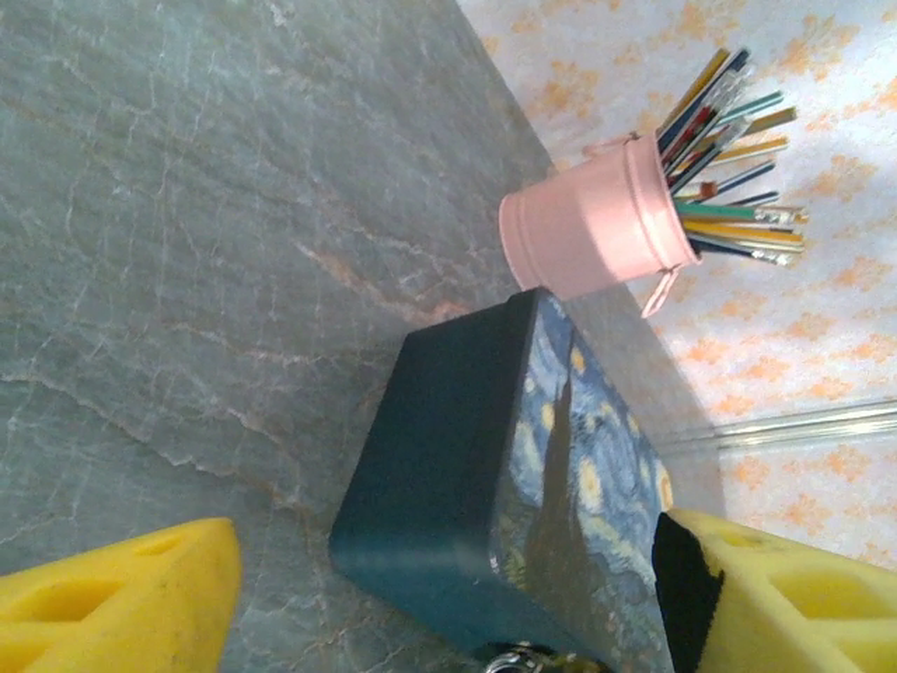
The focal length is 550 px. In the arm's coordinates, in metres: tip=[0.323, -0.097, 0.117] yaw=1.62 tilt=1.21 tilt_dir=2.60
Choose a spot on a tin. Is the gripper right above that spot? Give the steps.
Tin: pixel (463, 449)
Going straight down, the gripper lands at: (128, 562)
Error right in the image ≈ 0.079 m
Error up in the image ≈ 0.039 m
Image right, in the arm's axes = (cos(yaw), sin(yaw)) = (cos(1.62), sin(1.62)) = (-0.049, 0.999)
Image up, in the arm's axes = (-sin(yaw), cos(yaw)) = (-0.999, -0.049)
Move = error right × image right + error up × image up = 0.079 × (-0.049, 0.999) + 0.039 × (-0.999, -0.049) = (-0.043, 0.077) m
Goal = tip + move = (0.323, -0.097) + (-0.043, 0.077) = (0.280, -0.020) m
Distance to move = √((-0.043)² + 0.077²) = 0.088 m
Lined up (within 0.02 m)? 0.088 ≥ 0.02, so no
